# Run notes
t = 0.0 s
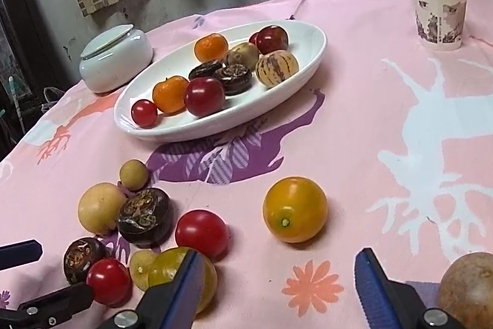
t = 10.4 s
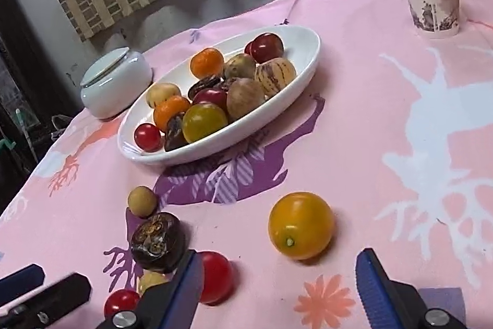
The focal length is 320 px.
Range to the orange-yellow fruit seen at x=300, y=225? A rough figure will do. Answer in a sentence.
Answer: I'd say 17 cm.
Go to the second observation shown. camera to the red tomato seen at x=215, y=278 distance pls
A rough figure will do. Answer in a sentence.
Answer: I'd say 18 cm.
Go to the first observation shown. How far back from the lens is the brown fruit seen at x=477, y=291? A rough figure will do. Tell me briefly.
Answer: Maybe 11 cm.
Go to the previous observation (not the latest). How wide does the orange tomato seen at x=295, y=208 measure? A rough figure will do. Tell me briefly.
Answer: 4 cm, roughly.
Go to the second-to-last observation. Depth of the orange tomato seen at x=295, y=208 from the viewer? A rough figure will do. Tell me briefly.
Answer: Maybe 17 cm.
